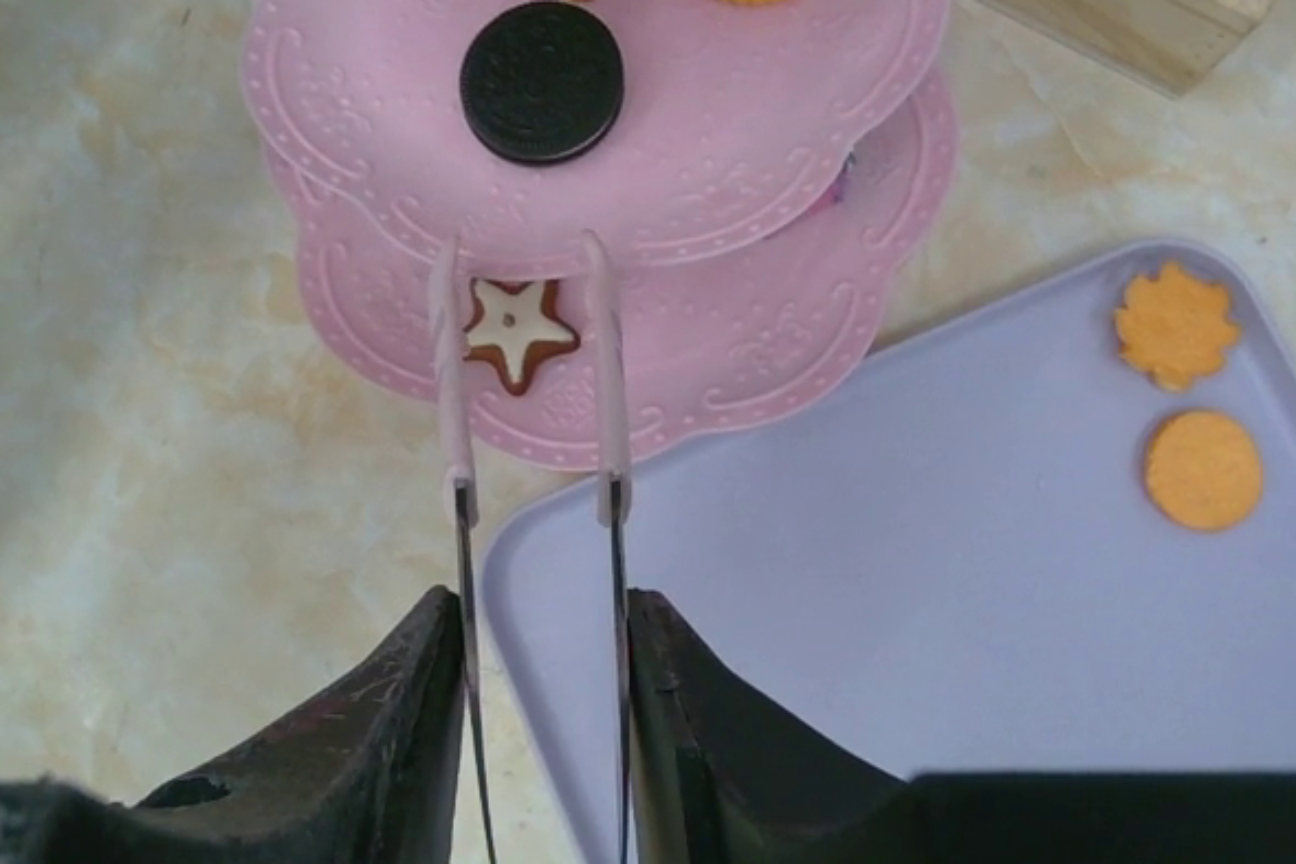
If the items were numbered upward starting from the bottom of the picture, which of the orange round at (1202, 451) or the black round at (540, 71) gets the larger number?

the black round

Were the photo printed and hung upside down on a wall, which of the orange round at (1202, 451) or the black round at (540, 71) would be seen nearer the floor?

the black round

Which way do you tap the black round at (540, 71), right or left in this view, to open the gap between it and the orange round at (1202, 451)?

left

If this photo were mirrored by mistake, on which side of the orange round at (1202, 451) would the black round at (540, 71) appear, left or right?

right

